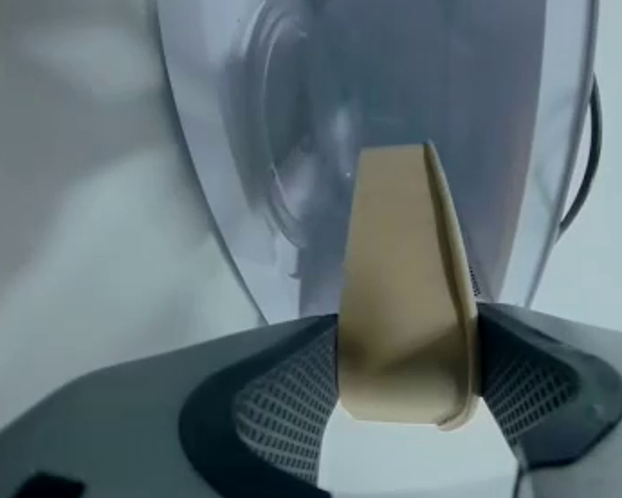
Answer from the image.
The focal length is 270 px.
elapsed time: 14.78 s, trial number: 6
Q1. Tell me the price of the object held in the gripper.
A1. Can't tell from the photo.

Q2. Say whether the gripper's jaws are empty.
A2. No, they are holding a tan object.

Q3. Say how far the spot at pixel (523, 159) is from the container at (406, 287). Measure in inches. Roughly is fine. Number only.
A3. 5

Q4. The spot at pixel (523, 51) to the spot at pixel (226, 284), how far (inches)? Roughly is fine. Number only.
A4. 12

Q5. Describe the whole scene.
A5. Two dark gripper jaws with textured pads hold a tan, tapered object with a rim along one side. Behind it is a large, shiny, pale greyish object with rounded contours, set against a whitish surface. A dark cable curves along the right side.

Q6. Quick one: depth of the container at (406, 287) (inches)? Roughly is fine. Number only.
A6. 4

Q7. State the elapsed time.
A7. 14.78 s

Q8. What is the depth value of the spot at pixel (523, 159) (inches)? Roughly is fine. Number only.
A8. 5

